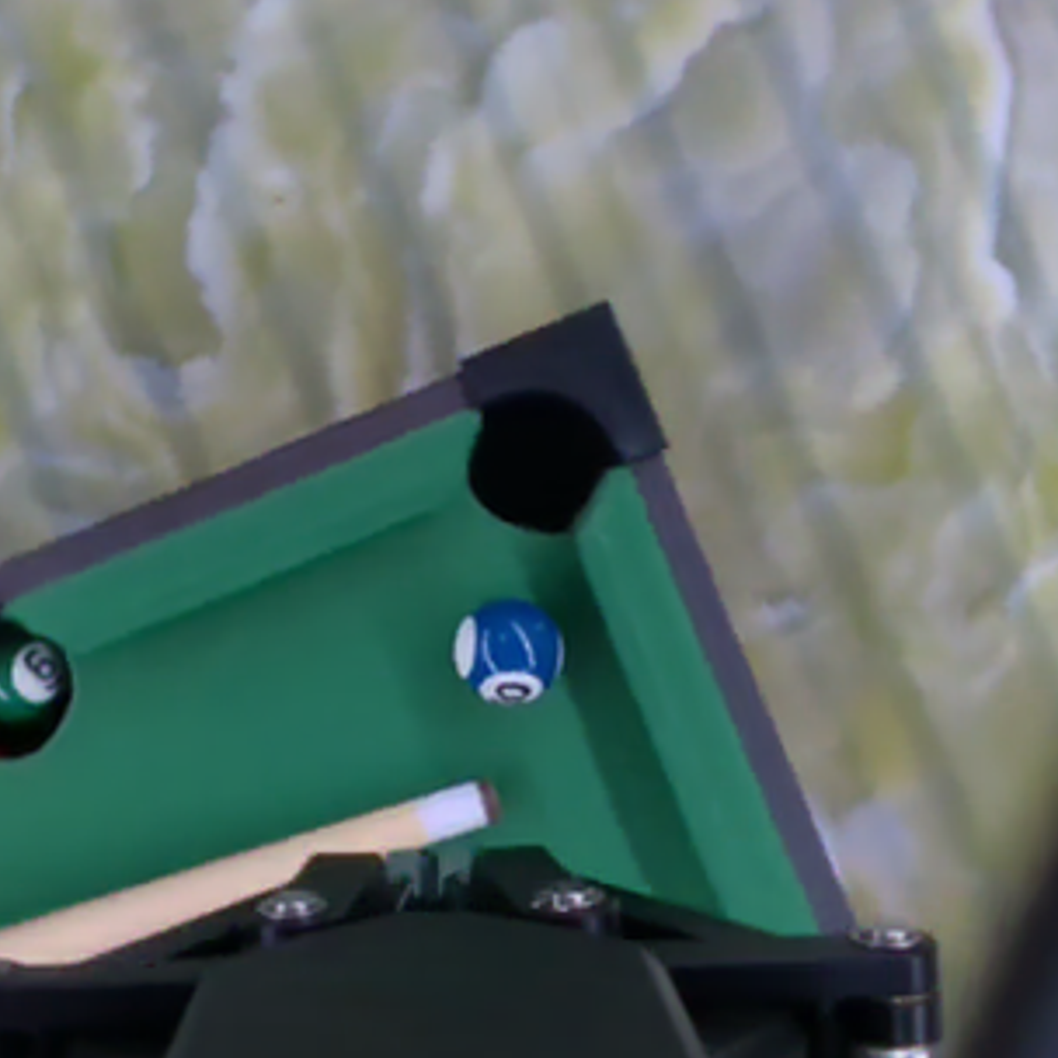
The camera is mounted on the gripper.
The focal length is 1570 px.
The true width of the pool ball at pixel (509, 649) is 0.025 m.
